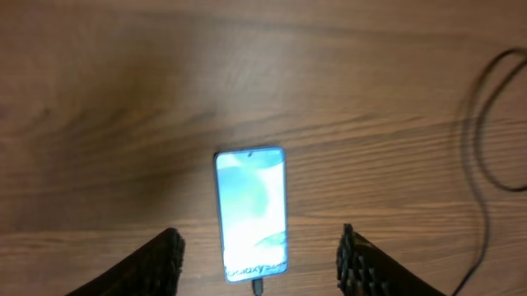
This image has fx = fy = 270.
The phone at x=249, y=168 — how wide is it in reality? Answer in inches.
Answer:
Probably around 3.0 in.
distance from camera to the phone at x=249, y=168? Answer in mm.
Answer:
Roughly 283 mm.
